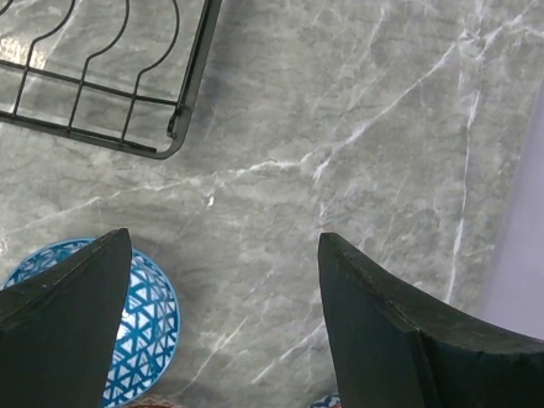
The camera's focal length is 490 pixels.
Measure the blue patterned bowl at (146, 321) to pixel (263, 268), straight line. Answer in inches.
roughly 4.0 inches
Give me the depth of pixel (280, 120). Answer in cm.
It's about 37.6 centimeters away.
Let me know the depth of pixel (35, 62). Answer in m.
About 0.320 meters.
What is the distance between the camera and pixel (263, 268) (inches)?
Depth: 15.4 inches.
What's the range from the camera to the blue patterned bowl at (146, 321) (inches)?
The depth is 13.4 inches.
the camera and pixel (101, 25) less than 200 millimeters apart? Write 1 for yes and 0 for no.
0
